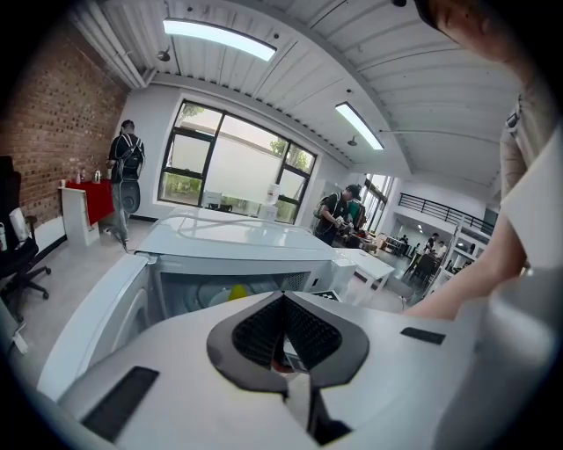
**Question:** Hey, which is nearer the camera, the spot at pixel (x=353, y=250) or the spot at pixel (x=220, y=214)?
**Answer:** The spot at pixel (x=220, y=214)

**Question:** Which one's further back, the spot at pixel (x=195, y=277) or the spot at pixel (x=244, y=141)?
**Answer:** The spot at pixel (x=244, y=141)

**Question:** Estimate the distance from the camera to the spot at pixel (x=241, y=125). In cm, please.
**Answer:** ~255 cm

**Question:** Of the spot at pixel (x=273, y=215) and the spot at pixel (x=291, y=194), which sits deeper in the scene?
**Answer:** The spot at pixel (x=291, y=194)

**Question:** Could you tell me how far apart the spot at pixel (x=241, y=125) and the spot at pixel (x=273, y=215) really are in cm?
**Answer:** ~225 cm

